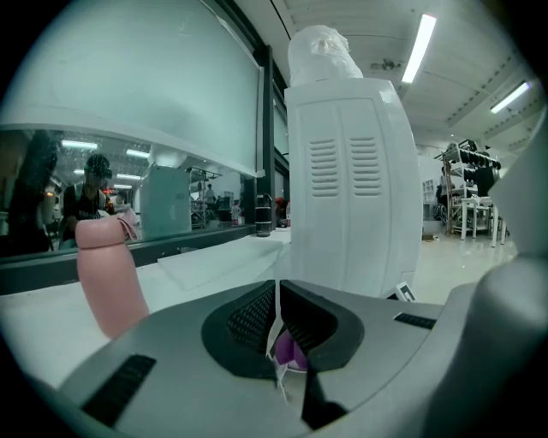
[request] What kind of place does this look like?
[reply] It looks like an indoor workspace or lab with large windows and bright ceiling lights.
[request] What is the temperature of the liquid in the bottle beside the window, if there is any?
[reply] Can't tell from the photo
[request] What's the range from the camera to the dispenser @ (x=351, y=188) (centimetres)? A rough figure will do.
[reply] 22 cm.
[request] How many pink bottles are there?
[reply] Just one
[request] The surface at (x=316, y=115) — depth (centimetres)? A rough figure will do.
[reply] 23 cm.
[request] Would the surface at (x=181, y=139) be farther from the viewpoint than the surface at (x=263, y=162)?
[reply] No.
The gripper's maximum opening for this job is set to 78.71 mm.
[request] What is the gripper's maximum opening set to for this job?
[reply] The gripper's maximum opening is set to 78.71 mm.
